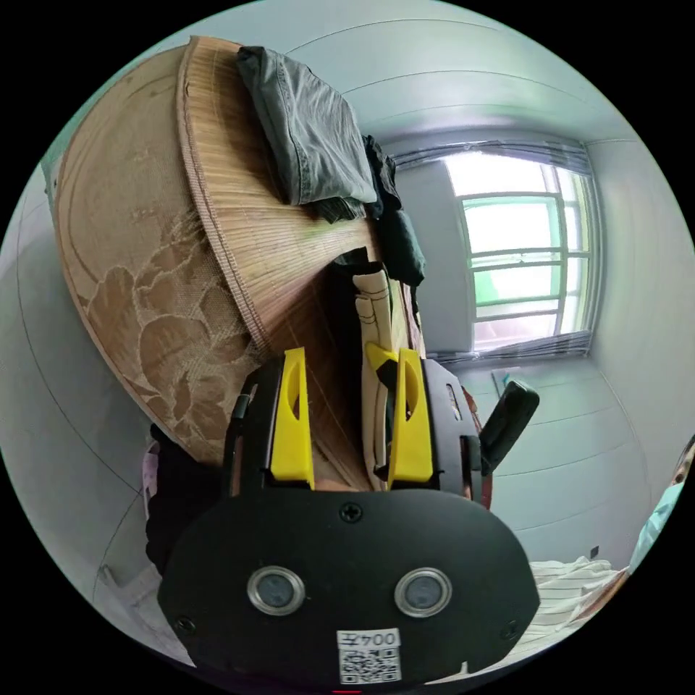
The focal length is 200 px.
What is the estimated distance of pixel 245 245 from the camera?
0.503ft

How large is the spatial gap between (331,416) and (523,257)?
3.178 meters

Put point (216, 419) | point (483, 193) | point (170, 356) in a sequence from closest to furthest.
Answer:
1. point (170, 356)
2. point (216, 419)
3. point (483, 193)

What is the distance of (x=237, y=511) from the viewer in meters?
0.043

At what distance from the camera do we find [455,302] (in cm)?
255.7

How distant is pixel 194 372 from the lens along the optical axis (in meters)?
0.153

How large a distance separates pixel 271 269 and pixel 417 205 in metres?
2.685

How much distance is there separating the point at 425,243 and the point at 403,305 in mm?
1845

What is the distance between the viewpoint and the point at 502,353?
276.8 cm

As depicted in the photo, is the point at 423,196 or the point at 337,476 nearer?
the point at 337,476

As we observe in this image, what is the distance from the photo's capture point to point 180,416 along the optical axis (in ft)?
0.571

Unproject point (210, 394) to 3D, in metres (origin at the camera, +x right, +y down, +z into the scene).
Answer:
(-0.134, 0.039, 0.166)

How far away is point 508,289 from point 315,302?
3.163m

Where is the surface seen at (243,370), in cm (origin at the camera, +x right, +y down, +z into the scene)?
(-9.6, 1.4, 16.9)

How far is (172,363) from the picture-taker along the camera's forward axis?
0.144m

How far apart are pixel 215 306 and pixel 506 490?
8.362 feet

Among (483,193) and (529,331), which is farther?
(529,331)

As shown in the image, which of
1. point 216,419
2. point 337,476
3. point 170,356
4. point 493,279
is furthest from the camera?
point 493,279

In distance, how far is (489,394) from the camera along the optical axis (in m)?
2.541

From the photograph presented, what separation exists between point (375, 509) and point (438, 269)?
2.843m

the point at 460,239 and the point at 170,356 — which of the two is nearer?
the point at 170,356

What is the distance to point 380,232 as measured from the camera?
671 millimetres

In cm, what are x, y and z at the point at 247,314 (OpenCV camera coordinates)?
(-8.5, -3.3, 15.6)
